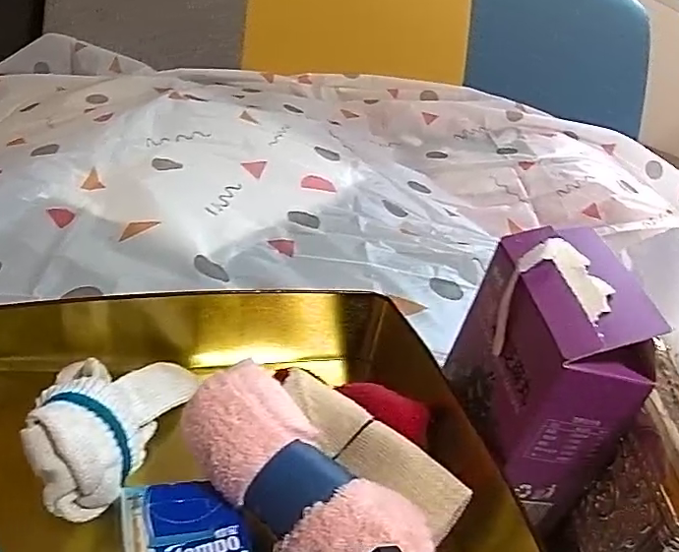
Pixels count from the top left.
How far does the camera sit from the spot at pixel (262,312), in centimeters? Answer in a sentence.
The z-distance from the camera to the spot at pixel (262,312) is 35.6 centimetres.
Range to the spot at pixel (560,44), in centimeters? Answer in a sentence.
Measured from the camera, the spot at pixel (560,44) is 101.9 centimetres away.
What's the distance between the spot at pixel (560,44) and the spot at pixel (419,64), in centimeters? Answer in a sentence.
Taking depth into account, the spot at pixel (560,44) and the spot at pixel (419,64) are 28.0 centimetres apart.
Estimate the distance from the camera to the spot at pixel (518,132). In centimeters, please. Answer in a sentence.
The distance from the camera to the spot at pixel (518,132) is 88.6 centimetres.
